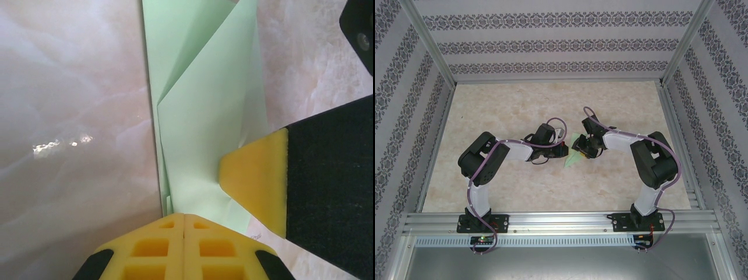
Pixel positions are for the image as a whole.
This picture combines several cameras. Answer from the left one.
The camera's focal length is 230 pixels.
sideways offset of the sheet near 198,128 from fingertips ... right by 0.3 in
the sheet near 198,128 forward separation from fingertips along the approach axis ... 1.4 in
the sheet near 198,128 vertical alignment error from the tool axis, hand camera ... up by 1.1 in
